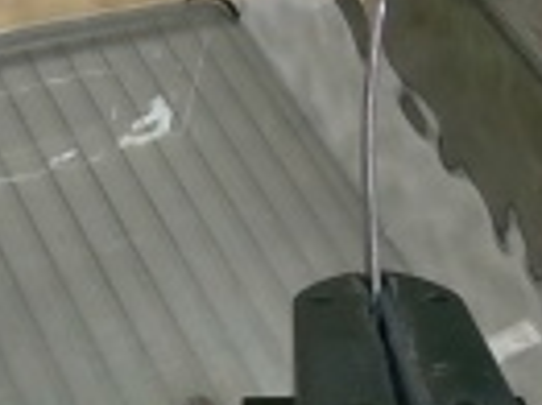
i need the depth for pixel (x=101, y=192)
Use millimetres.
238 millimetres.
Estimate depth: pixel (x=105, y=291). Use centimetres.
22.0 centimetres.
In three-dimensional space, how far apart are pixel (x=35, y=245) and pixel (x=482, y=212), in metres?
0.110 metres.
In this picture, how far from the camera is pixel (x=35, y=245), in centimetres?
22.2 centimetres.
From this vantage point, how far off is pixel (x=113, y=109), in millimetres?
255 millimetres.
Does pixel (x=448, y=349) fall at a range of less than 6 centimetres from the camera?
Nope.
